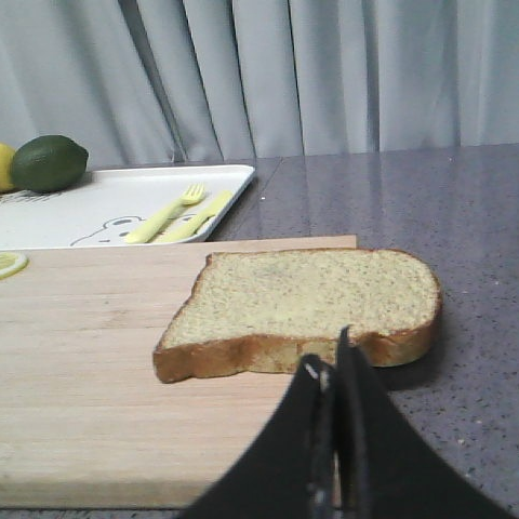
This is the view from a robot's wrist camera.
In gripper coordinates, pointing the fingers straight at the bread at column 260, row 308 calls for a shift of 3.8 centimetres to the left and 5.9 centimetres down.
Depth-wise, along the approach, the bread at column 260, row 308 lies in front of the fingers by 15.5 centimetres.
